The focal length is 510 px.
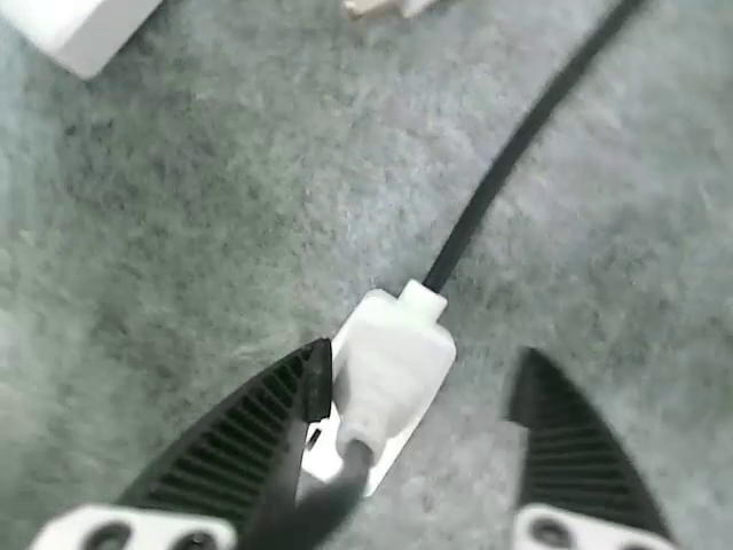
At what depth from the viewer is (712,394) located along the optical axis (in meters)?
0.140

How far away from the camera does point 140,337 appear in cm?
15.3

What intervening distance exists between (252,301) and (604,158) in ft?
0.339

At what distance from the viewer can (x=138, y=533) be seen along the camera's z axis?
0.070 m

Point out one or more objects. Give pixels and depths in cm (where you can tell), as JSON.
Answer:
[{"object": "black lead", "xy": [514, 148], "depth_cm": 13.7}, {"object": "white connector", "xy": [395, 360]}]

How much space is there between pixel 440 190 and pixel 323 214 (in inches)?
1.29

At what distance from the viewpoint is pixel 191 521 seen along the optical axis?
0.074 m

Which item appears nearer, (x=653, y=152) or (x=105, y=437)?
(x=653, y=152)

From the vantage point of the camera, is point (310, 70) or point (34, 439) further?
point (34, 439)

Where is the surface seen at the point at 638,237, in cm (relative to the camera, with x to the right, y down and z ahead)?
(6.9, -1.0, 13.7)

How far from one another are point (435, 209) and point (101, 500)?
136mm

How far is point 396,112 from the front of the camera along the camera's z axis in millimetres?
138

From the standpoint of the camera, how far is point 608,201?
0.137 metres

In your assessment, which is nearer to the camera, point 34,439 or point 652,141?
point 652,141

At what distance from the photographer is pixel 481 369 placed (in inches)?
5.70

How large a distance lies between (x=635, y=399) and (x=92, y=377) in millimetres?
157

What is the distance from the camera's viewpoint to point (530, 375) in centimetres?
11.7

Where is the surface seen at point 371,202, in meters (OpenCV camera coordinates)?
(-0.002, -0.020, 0.142)
